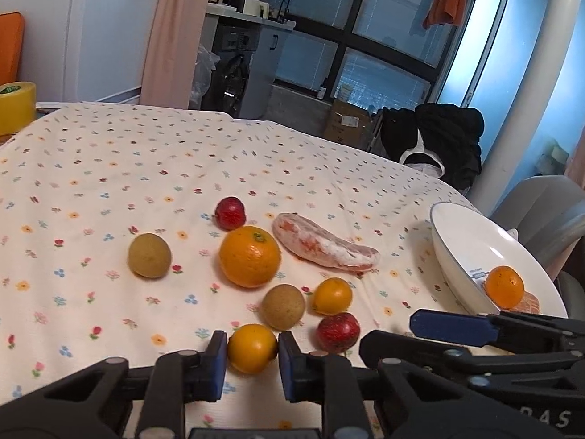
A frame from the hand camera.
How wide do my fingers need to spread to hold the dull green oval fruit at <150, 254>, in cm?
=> 2.7 cm.
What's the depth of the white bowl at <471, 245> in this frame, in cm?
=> 32.9 cm.
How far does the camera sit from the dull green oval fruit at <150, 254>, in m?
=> 0.188 m.
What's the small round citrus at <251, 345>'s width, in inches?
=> 0.9 in.
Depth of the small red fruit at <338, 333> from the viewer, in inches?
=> 7.1 in.
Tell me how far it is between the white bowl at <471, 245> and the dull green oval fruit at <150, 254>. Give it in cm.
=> 34.6 cm.
